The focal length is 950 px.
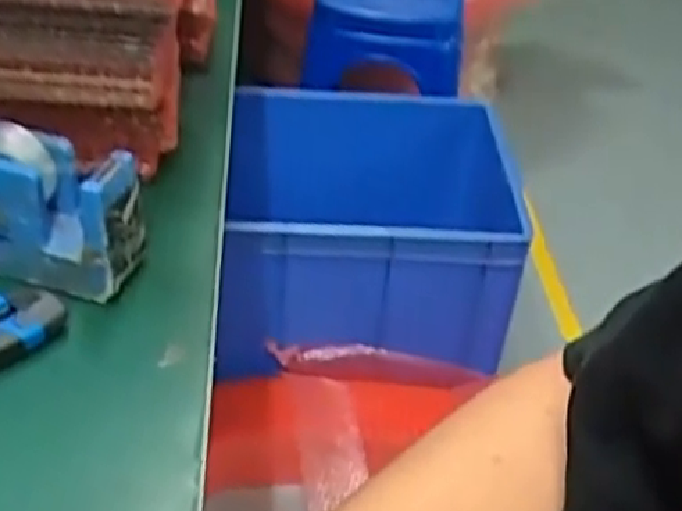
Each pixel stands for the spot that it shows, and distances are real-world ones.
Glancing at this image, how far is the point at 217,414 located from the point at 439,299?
352 millimetres

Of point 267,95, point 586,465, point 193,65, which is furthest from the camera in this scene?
point 267,95

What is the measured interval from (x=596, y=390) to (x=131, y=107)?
1.356 feet

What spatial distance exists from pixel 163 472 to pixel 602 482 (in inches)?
8.96

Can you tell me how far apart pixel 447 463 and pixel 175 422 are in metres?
0.190

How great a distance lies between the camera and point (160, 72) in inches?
24.81

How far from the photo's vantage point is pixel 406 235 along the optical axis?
1.258 m

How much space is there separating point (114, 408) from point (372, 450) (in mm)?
863

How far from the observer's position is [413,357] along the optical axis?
1.382m

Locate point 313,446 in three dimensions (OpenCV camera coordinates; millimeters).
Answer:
(-39, 266, 1320)

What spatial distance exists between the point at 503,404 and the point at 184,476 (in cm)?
17.5

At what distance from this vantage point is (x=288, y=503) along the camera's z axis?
4.105 ft

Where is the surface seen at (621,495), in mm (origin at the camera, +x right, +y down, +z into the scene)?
(90, 76, 304)

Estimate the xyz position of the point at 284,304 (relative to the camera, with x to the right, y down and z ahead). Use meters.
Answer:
(-0.080, 0.069, 1.329)

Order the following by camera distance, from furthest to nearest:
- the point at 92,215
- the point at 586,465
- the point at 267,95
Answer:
the point at 267,95
the point at 92,215
the point at 586,465

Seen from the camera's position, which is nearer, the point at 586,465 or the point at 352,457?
the point at 586,465

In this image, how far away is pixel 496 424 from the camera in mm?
347

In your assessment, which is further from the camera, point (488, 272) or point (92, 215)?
point (488, 272)

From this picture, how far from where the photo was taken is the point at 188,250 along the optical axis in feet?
1.980

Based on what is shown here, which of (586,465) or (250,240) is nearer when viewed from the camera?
(586,465)

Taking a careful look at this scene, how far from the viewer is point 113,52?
1.990 ft

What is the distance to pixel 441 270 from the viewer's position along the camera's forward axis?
4.281 ft

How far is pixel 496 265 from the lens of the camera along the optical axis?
4.298 feet
